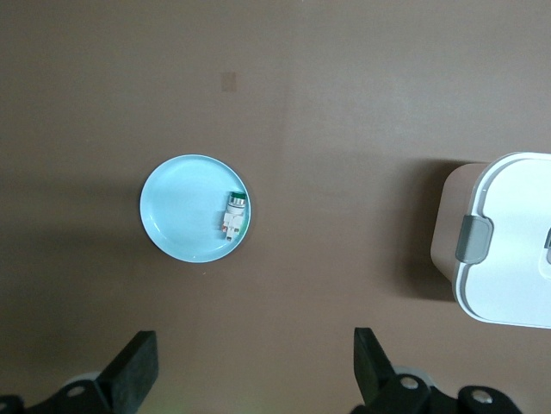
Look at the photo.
Q: I'm aiming for the light blue plate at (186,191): left or right from here? Tell me briefly.
A: Looks like left.
Q: Per the end effector's camera, does it need to go up or down to point at the light blue plate? Tell me briefly.
A: Needs to go up.
Q: How far to go forward till I'm level with the light blue plate? Roughly is fine. Tell me briefly.
A: Close to 41 cm.
